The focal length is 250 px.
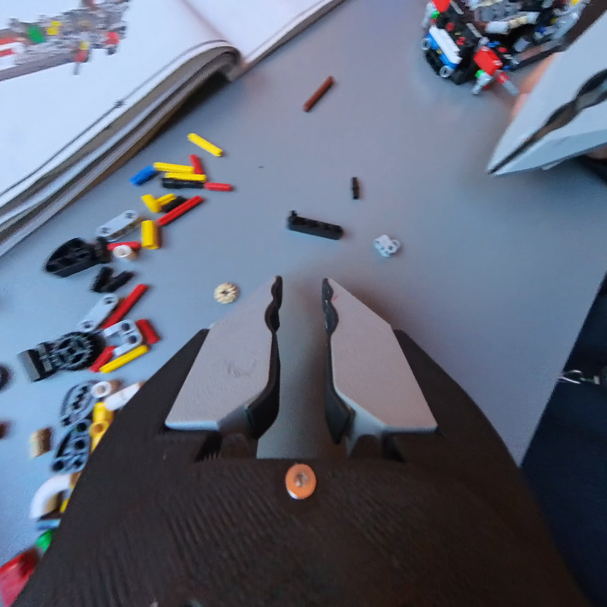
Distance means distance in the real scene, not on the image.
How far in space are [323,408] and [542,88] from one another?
0.222 meters

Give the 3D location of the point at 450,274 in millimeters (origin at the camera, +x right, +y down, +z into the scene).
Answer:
(111, -22, 192)

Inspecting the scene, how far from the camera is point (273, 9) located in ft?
0.688

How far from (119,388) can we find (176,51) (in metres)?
0.208

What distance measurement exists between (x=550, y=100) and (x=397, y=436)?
0.657 feet

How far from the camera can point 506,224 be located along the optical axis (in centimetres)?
21.2

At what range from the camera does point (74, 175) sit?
0.148 m

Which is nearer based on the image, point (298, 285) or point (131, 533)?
point (131, 533)

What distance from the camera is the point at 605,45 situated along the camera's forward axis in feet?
0.435

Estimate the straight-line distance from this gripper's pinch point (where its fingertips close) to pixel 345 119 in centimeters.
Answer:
14.7

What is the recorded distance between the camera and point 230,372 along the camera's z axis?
78mm

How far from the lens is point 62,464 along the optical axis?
0.404ft

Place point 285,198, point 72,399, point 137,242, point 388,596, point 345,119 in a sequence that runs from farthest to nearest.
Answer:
point 345,119 → point 285,198 → point 137,242 → point 72,399 → point 388,596

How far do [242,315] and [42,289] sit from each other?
0.423 ft

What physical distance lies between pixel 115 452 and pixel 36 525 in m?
0.120

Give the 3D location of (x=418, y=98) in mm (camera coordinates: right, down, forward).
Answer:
(101, -181, 224)

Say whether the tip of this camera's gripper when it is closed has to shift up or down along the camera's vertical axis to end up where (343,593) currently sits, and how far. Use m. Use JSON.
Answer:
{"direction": "down", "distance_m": 0.058}

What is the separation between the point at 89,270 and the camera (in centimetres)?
14.9

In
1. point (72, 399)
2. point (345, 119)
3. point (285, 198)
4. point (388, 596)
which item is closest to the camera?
point (388, 596)

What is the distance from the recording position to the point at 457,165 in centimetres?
21.6

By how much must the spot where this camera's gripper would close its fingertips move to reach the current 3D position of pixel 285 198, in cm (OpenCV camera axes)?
(-1.2, -6.0, 2.9)

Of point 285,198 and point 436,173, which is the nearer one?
point 285,198

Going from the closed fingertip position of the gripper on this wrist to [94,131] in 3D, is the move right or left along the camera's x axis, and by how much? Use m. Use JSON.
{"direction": "left", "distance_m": 0.120}

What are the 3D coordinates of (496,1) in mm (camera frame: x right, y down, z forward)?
(167, -261, 220)

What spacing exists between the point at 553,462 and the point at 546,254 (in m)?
0.162

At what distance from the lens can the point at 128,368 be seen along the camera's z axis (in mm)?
142

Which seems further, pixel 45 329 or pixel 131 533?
pixel 45 329
